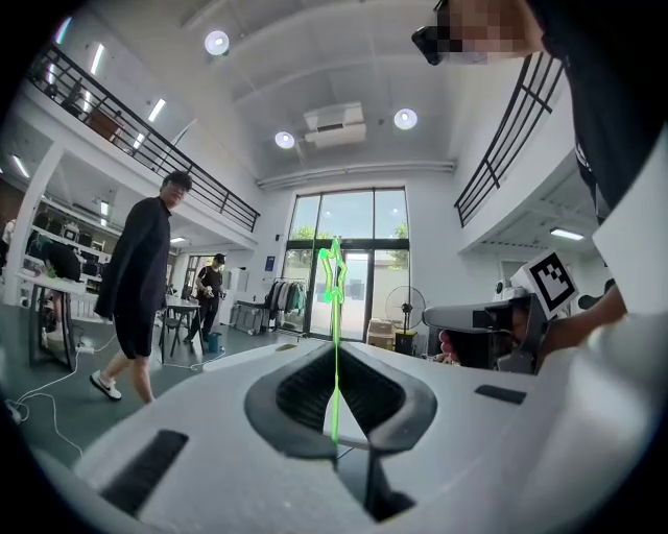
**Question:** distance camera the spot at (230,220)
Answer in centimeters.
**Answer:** 369.5 centimeters.

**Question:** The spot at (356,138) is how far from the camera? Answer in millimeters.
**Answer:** That's 3631 millimeters.

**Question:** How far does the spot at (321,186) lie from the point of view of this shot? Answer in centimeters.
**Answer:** It's roughly 480.2 centimeters from the lens.

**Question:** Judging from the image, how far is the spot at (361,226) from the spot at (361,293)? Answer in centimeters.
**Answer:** Estimated: 190.0 centimeters.

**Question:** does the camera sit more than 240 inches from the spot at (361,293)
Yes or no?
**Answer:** no

